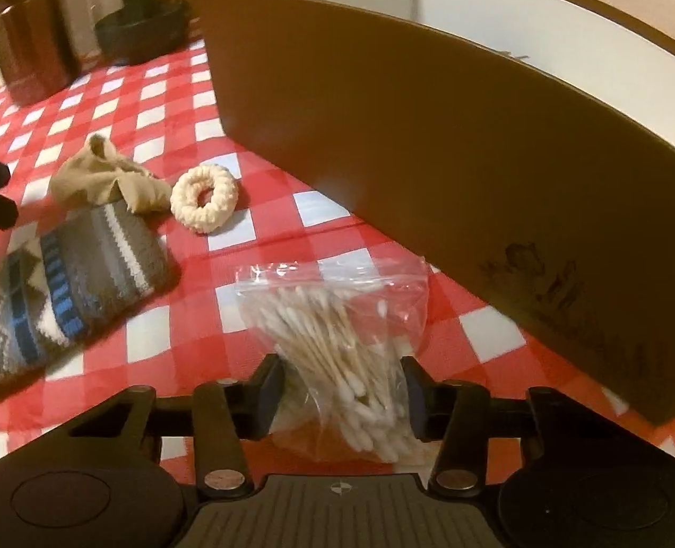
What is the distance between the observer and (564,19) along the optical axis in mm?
241

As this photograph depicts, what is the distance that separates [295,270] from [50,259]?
0.496 ft

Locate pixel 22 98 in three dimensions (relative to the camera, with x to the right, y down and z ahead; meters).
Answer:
(-0.398, -0.219, 0.343)

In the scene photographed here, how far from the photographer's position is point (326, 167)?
21.2 cm

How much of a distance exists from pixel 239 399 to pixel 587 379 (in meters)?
0.16

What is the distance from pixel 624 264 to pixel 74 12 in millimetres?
581

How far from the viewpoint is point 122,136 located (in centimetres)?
28.8

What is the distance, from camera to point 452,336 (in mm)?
179

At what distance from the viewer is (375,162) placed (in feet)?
0.59

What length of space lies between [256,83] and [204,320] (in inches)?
5.24

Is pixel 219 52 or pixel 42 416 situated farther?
pixel 219 52

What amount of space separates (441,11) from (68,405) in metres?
0.43

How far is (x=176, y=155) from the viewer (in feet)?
0.87

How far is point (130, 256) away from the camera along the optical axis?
19.6 centimetres

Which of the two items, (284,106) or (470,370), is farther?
(284,106)

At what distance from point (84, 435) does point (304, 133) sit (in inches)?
7.07

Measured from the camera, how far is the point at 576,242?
0.13 metres

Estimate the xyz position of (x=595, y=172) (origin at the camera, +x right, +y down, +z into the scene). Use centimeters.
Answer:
(8.2, -3.2, 10.4)

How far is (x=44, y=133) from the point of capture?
30.7 centimetres

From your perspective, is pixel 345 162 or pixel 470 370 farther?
pixel 345 162

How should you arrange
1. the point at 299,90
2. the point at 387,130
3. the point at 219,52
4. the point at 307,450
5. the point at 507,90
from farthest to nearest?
the point at 219,52 > the point at 299,90 > the point at 387,130 > the point at 307,450 > the point at 507,90

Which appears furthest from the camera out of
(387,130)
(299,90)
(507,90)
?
(299,90)

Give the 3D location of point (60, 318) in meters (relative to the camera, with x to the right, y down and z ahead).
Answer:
(-0.143, 0.023, 0.167)
